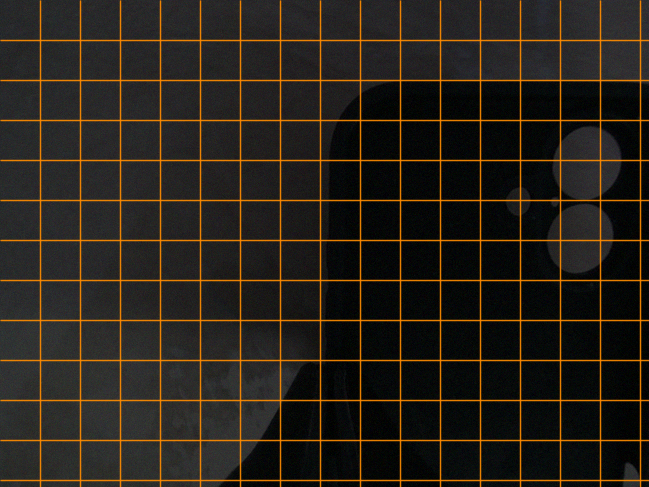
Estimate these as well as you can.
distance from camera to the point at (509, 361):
0.099 m
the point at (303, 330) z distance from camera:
0.110 m
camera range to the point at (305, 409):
0.068 m
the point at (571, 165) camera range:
0.101 m
